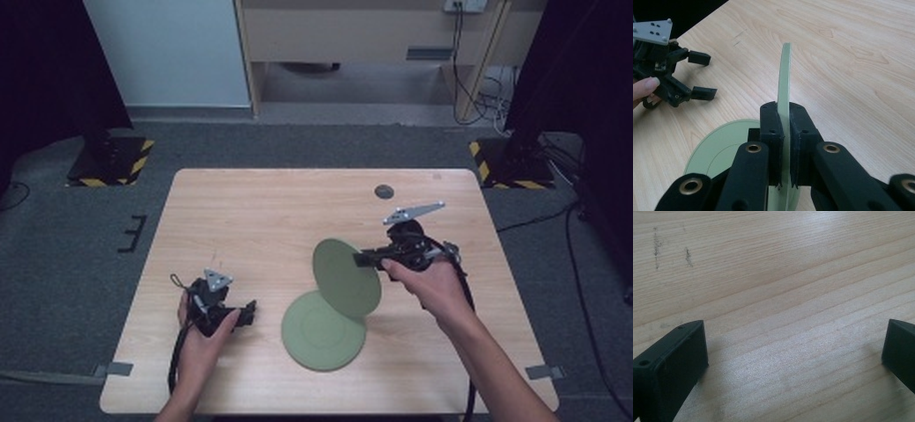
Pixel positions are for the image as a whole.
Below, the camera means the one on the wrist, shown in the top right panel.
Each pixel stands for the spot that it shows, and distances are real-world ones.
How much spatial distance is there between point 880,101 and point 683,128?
297 millimetres

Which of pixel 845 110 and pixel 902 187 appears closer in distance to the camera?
pixel 902 187

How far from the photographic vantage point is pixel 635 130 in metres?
0.343

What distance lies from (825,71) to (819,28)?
0.333 ft

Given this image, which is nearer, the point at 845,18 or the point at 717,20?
the point at 845,18

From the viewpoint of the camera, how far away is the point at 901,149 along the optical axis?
0.714 feet

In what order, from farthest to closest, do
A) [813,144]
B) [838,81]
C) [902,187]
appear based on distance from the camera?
1. [838,81]
2. [813,144]
3. [902,187]

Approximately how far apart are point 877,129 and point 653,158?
0.330 meters

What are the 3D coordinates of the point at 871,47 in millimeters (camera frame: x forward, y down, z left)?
(298, -89, -148)

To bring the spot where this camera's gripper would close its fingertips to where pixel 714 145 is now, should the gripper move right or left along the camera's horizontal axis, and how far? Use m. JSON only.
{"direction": "left", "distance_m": 0.087}

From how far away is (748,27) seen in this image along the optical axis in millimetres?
408

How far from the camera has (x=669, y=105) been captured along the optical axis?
35.2 cm

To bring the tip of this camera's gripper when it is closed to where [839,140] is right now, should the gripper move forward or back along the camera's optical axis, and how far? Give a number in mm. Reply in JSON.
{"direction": "forward", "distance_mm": 127}

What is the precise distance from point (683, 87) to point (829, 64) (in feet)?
0.744

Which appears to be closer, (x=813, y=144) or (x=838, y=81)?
(x=813, y=144)

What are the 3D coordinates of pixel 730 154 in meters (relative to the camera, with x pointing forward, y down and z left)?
(0.255, 0.066, 0.059)

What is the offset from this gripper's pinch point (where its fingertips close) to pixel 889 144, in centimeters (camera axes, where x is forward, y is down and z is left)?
(11.0, 3.8, -12.7)

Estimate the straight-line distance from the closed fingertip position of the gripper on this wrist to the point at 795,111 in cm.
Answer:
1.3

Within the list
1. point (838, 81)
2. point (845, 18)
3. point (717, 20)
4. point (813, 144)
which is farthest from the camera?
point (717, 20)

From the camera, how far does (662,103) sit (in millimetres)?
359

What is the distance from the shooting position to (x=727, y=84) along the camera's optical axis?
0.338 m

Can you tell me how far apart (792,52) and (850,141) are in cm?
17.8

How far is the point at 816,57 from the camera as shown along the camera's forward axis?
31.6 centimetres

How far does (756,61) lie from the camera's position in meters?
0.349

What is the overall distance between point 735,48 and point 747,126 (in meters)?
0.187

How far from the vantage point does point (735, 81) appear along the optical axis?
337 mm

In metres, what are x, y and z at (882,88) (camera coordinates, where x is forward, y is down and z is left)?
(0.259, -0.023, -0.143)
